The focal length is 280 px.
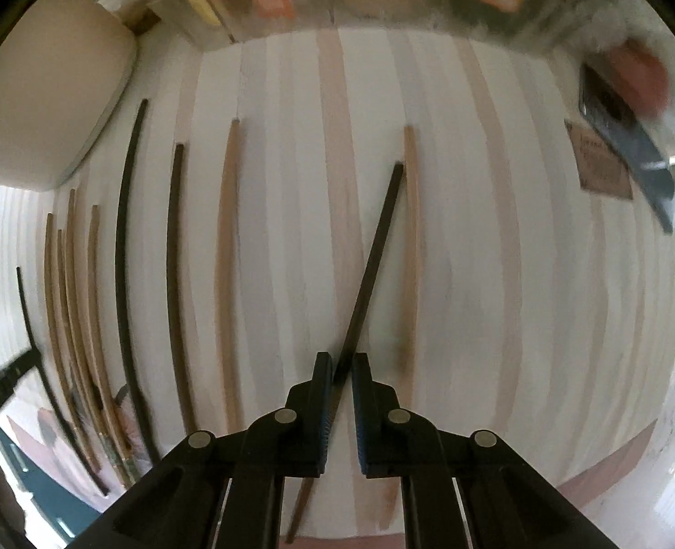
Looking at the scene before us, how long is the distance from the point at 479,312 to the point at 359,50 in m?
0.150

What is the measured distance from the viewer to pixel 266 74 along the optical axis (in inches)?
4.81

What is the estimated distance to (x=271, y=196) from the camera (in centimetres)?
12.2

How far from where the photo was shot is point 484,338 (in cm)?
11.7

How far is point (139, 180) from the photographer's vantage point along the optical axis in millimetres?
131

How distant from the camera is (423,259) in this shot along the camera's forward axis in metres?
0.116

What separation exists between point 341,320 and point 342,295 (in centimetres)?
1.1

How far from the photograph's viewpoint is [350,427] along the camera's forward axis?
12.1cm

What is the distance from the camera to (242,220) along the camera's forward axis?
0.124 meters

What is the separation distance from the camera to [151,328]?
0.130 m

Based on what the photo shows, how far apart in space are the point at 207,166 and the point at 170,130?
44 millimetres

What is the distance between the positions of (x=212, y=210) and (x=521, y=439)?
0.213 meters

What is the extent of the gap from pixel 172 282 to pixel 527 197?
0.606 feet

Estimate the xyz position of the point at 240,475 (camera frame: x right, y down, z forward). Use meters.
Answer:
(-0.022, 0.044, 0.048)

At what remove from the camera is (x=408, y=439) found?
61 mm

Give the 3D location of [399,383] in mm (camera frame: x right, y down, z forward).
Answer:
(28, 50, 118)

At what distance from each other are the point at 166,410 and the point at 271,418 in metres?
0.112

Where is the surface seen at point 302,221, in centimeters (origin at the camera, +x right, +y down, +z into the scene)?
(-1.6, -2.3, 12.2)
